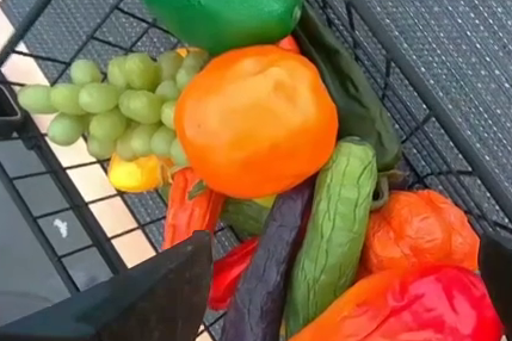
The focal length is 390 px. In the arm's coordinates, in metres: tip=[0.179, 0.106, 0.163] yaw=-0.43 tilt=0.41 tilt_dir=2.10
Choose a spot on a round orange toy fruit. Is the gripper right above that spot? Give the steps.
Round orange toy fruit: at (256, 111)
Where the gripper would land: (408, 182)
Gap right in the image ≈ -0.051 m
Gap up in the image ≈ 0.040 m
Image right, in the arm's axes = (cos(yaw), sin(yaw)) = (cos(-0.43), sin(-0.43)) = (0.909, -0.417)
Image up, in the arm's axes = (-sin(yaw), cos(yaw)) = (0.417, 0.909)
Move = gap right · image right + gap up · image up = -0.051 · (0.909, -0.417) + 0.040 · (0.417, 0.909) = (-0.030, 0.058) m
New position = tip + move = (0.179, 0.106) + (-0.030, 0.058) = (0.149, 0.164) m
Length of the move = √((-0.030)² + 0.058²) = 0.065 m
Lined up (within 0.02 m)? 0.065 ≥ 0.02, so no
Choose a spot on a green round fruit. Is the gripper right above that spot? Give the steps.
Green round fruit: at (227, 6)
Where the gripper would land: (408, 182)
Gap right in the image ≈ -0.067 m
Gap up in the image ≈ 0.085 m
Image right, in the arm's axes = (cos(yaw), sin(yaw)) = (cos(-0.43), sin(-0.43)) = (0.909, -0.417)
Image up, in the arm's axes = (-sin(yaw), cos(yaw)) = (0.417, 0.909)
Move = gap right · image right + gap up · image up = -0.067 · (0.909, -0.417) + 0.085 · (0.417, 0.909) = (-0.025, 0.105) m
New position = tip + move = (0.179, 0.106) + (-0.025, 0.105) = (0.154, 0.211) m
Length of the move = √((-0.025)² + 0.105²) = 0.108 m
Lined up (within 0.02 m)? 0.108 ≥ 0.02, so no
